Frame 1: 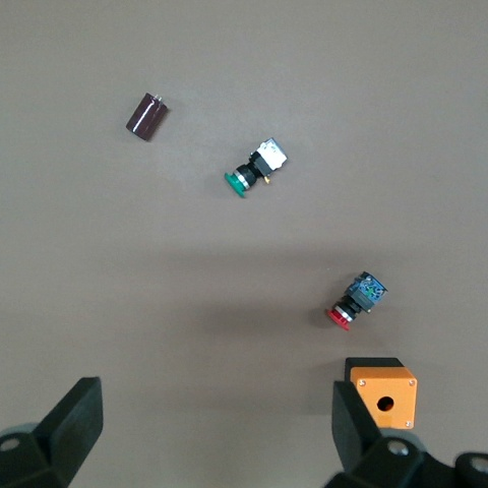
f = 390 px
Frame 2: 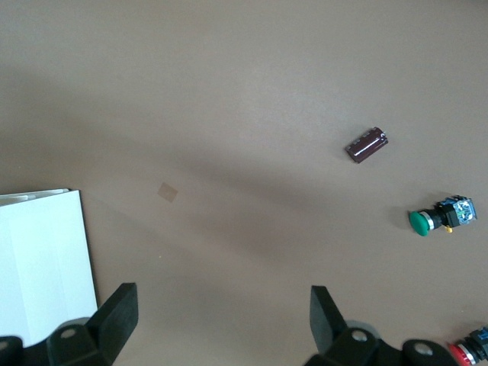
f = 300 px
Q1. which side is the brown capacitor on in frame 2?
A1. right

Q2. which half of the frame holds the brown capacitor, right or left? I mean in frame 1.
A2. left

